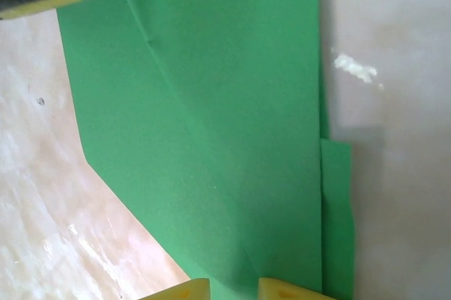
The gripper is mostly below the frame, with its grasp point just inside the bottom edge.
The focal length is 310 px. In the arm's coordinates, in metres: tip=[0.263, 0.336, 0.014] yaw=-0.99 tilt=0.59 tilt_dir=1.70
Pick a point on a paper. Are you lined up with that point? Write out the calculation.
Paper: at (218, 126)
Where the gripper would land: (243, 285)
Offset right in the image: about -0.007 m
Offset up in the image: about 0.050 m
Image right, in the arm's axes = (cos(yaw), sin(yaw)) = (cos(-0.99), sin(-0.99)) = (0.549, -0.836)
Image up, in the arm's axes = (-sin(yaw), cos(yaw)) = (0.836, 0.549)
Move = offset right * image right + offset up * image up = -0.007 * (0.549, -0.836) + 0.050 * (0.836, 0.549) = (0.038, 0.033) m
New position = tip + move = (0.263, 0.336) + (0.038, 0.033) = (0.301, 0.369) m
Distance to move = sqrt(0.038^2 + 0.033^2) = 0.050 m
Lined up (within 0.02 m)? 0.050 >= 0.02, so no
